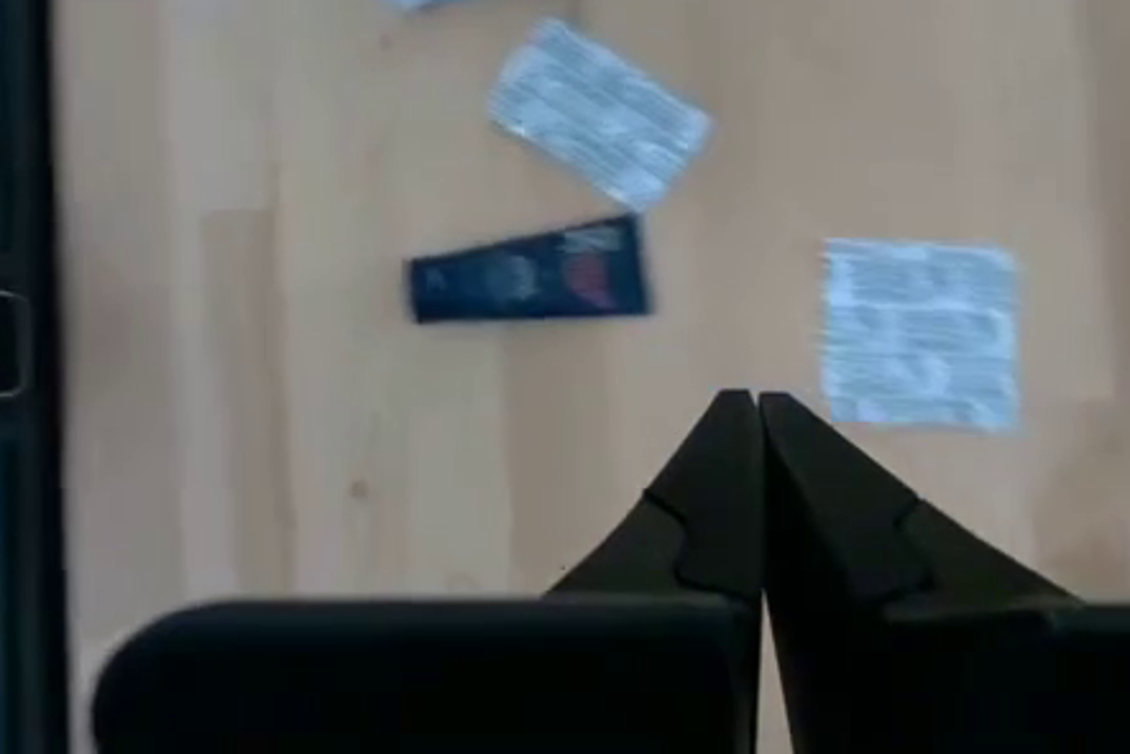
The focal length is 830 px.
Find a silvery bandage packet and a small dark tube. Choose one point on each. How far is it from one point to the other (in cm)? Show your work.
Silvery bandage packet: pixel (919, 348), depth: about 38.1 cm
Small dark tube: pixel (548, 277), depth: about 35.7 cm
Gap across the image: about 16.9 cm
Depth gap = 38.1 - 35.7 = 2.4 cm
Total distance = sqrt(gap across the image^2 + depth gap^2) = sqrt(16.9^2 + 2.4^2) = 17.1 cm
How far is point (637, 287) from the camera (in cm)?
37.2
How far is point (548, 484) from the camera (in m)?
0.37
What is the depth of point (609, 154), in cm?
37.8
